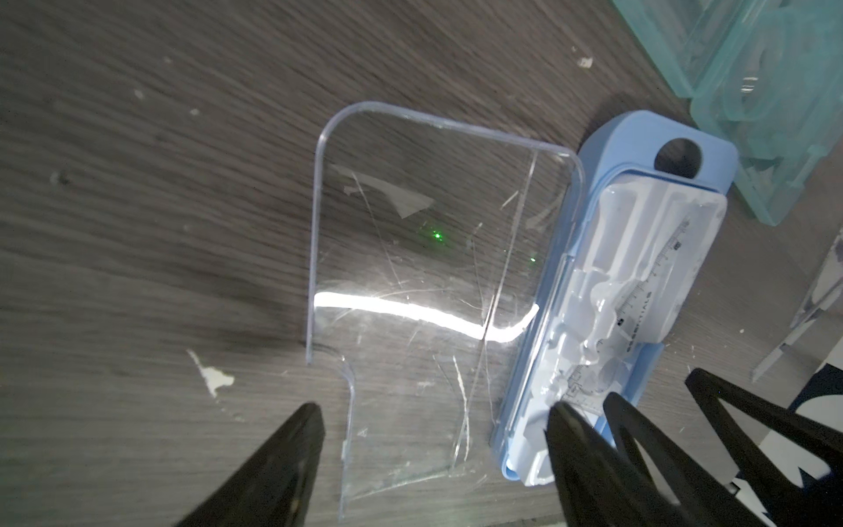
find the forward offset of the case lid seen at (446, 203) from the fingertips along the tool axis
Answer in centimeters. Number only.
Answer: 4.8
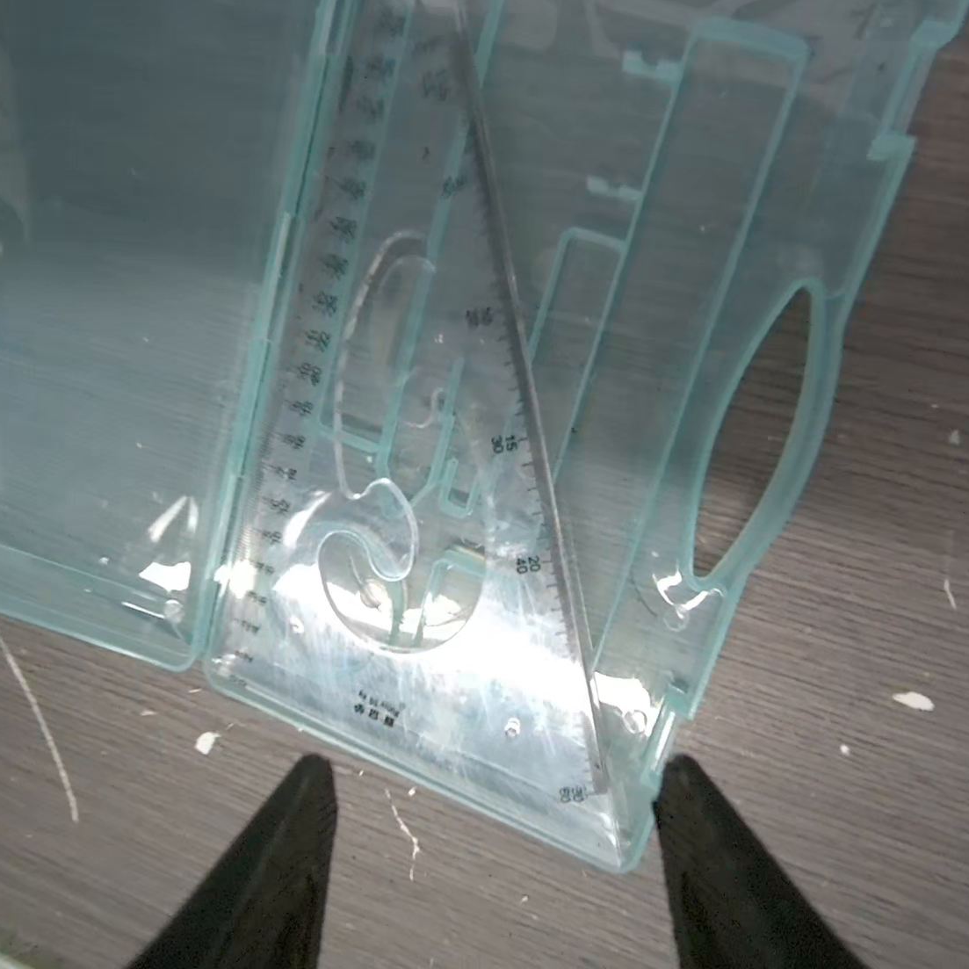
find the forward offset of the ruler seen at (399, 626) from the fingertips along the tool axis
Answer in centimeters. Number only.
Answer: 7.9
